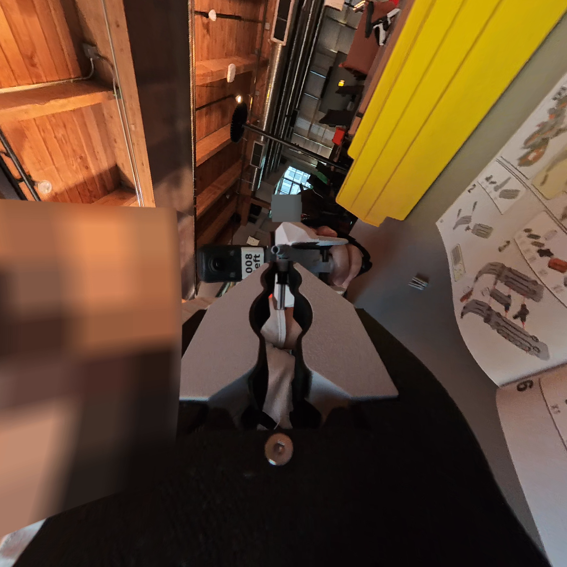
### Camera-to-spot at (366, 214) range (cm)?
33.9 centimetres

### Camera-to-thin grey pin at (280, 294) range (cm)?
14.7 centimetres

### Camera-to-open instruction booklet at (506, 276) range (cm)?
13.2 centimetres

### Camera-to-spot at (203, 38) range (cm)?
366.7 centimetres

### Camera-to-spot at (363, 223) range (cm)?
56.7 centimetres

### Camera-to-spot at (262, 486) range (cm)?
4.5 centimetres

